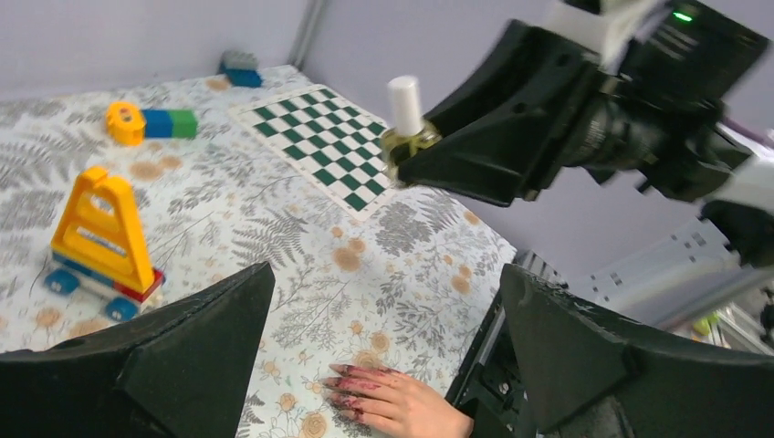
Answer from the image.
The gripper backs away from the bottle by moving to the left.
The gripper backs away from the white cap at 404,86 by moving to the left.
